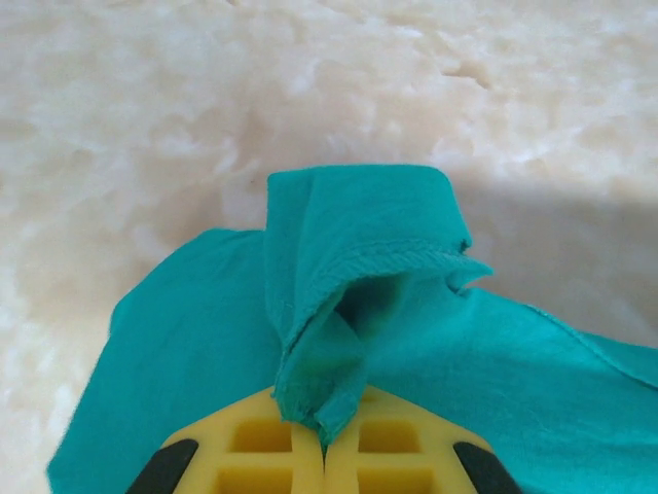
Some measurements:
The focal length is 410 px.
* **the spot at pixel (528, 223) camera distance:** 22.1 centimetres
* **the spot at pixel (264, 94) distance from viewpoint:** 22.6 centimetres
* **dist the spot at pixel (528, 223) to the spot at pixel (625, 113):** 9.1 centimetres
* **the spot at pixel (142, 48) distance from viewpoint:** 22.7 centimetres
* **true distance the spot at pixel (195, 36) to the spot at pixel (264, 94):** 5.3 centimetres
